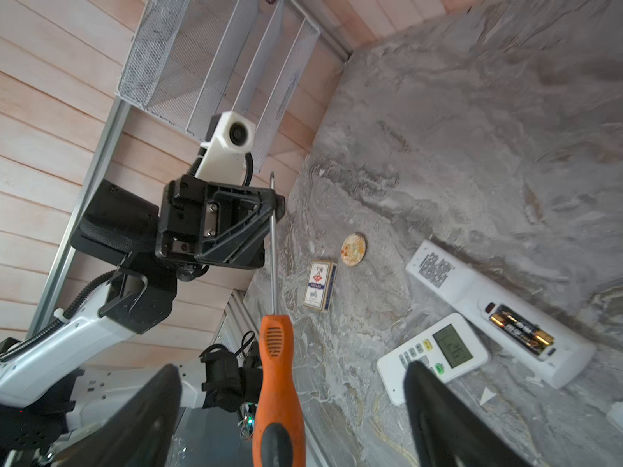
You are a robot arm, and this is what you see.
<question>Which side of the frame, right or left, is free of the white remote control at pixel [462, 283]?</question>
<answer>left</answer>
<question>Moving the white remote control at pixel [462, 283] away from the photo's centre by pulling: which side is the puller on, left or right?</question>
<answer>right</answer>
<question>In a nearest-first ordering of the orange-handled screwdriver at pixel [276, 355] and the white remote control at pixel [462, 283] by distance from the camera, would placing the white remote control at pixel [462, 283] first be wrong or correct?</question>
<answer>wrong</answer>
<question>Adding atmospheric haze in post, where far objects fade toward gray, which of the orange-handled screwdriver at pixel [276, 355] or the white remote control at pixel [462, 283] would fade more toward gray?</question>
<answer>the white remote control</answer>
